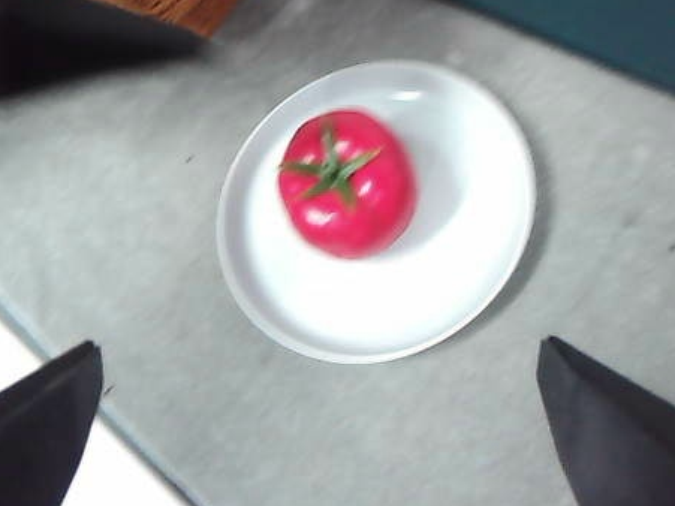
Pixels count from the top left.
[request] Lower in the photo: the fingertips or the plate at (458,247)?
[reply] The fingertips
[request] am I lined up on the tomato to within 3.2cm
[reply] No
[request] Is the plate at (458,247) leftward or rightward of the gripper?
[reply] Right
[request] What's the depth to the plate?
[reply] 37.5cm
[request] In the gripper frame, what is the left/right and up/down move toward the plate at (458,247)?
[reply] Right: 7.7cm and down: 8.9cm
